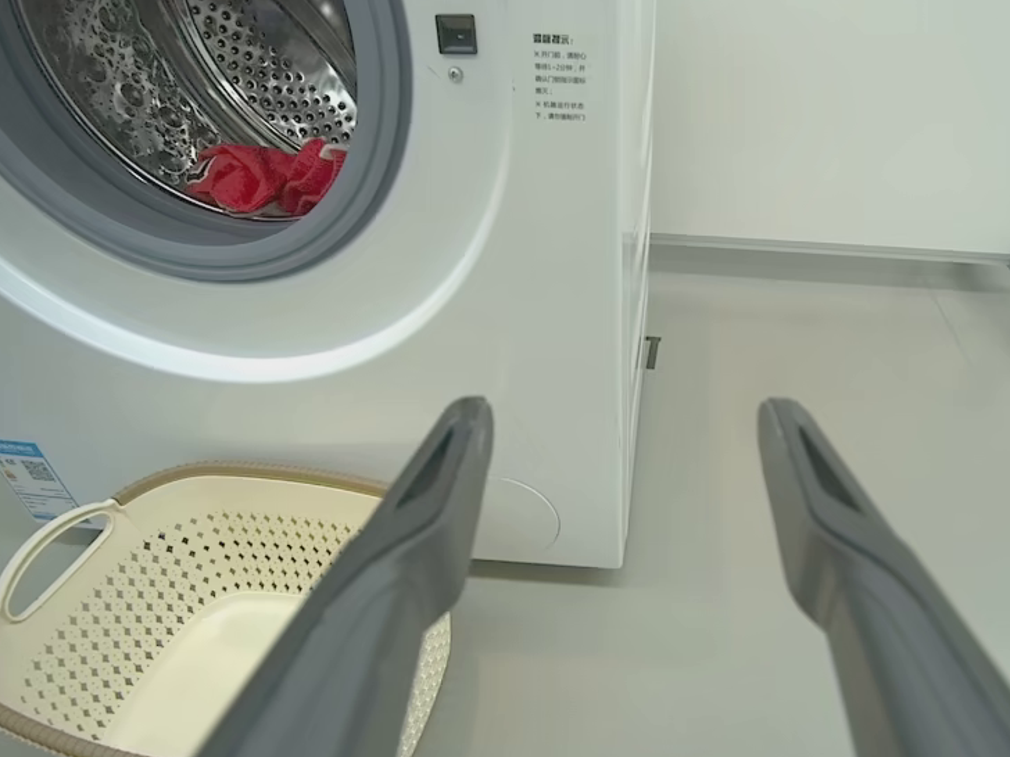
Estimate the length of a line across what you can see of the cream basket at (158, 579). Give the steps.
Actual size: about 21.4 cm
Edge pixels: (36, 747), (243, 465)
Size in pixels = sqrt((243 - 36)^2 + (747 - 465)^2) = 350 px
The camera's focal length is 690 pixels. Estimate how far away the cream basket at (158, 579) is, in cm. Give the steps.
Depth = focal length * actual size / size in pixels = 690 * 21.4 / 350 = 42.2 cm
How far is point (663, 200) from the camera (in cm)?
98.5
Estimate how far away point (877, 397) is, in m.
0.811
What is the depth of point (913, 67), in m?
0.835
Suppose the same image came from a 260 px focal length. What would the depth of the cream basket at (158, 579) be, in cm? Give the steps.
Depth = focal length * actual size / size in pixels = 260 * 21.4 / 350 = 15.9 cm
